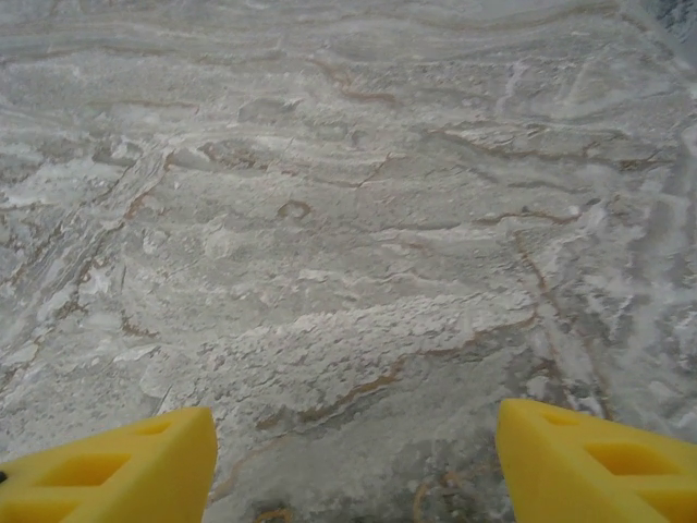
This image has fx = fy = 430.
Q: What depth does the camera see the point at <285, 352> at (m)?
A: It's about 0.154 m away.
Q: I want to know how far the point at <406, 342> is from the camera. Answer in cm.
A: Somewhere near 15.5 cm.
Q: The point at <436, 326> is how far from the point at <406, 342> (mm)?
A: approx 13 mm
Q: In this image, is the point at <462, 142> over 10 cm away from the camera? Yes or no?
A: Yes.
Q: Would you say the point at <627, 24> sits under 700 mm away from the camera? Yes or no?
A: Yes.
